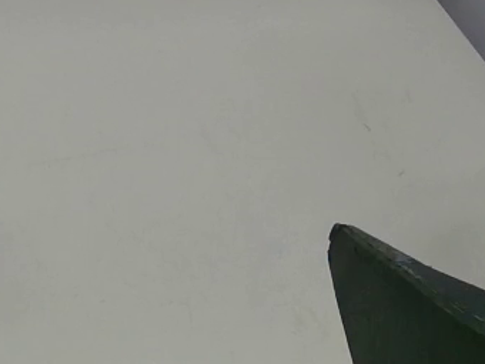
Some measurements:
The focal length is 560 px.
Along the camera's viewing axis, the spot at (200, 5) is 69.7 cm out.
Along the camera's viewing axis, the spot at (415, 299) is 10.3 cm out.
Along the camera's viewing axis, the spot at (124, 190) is 52.1 cm out.
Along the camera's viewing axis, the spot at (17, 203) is 46.9 cm out.
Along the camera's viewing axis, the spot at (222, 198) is 56.1 cm out.
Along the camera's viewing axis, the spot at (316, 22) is 77.1 cm out.
